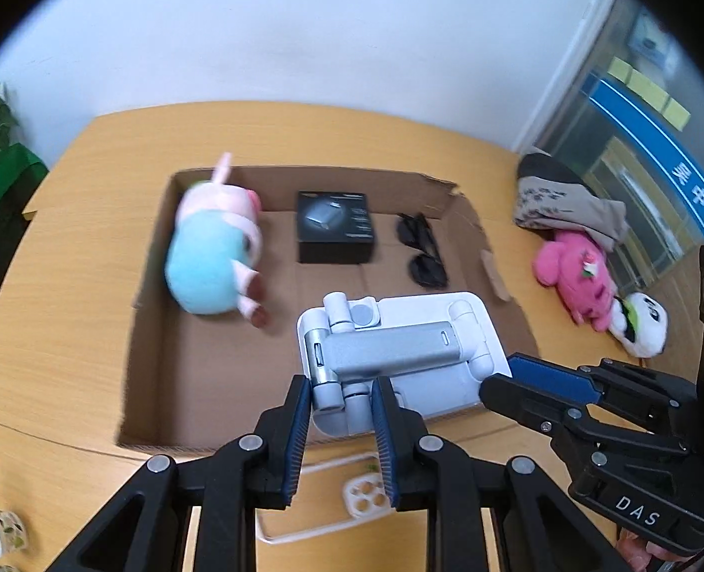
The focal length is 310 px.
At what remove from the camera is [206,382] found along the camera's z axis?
291 millimetres

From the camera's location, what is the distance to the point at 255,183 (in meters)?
0.398

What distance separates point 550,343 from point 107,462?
67.2 centimetres

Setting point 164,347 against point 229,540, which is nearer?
point 229,540

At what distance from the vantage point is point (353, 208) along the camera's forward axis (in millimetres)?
409

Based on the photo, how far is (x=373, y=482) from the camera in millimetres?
278

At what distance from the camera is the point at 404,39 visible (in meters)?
0.555

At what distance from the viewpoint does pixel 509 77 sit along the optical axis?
62.1cm

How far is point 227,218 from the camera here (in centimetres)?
29.5

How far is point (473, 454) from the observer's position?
1.055ft

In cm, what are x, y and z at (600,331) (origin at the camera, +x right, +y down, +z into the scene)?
(53.5, 8.9, 49.3)

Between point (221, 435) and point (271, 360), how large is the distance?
0.101 m

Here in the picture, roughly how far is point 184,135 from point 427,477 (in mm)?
710

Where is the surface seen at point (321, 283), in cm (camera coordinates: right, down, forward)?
(-3.8, -0.3, 38.9)

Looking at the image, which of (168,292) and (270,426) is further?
(168,292)

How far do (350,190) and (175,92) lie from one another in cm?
60.0

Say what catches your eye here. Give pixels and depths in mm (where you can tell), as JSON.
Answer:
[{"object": "folded cloth", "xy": [564, 206], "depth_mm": 520}, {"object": "pink plush", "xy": [574, 271], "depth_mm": 461}, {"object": "clear phone case", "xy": [329, 501]}, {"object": "panda plush", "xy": [642, 321]}, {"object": "pig plush", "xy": [212, 261], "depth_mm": 271}, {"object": "black box", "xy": [334, 226], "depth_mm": 383}]

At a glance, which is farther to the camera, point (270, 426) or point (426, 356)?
point (426, 356)
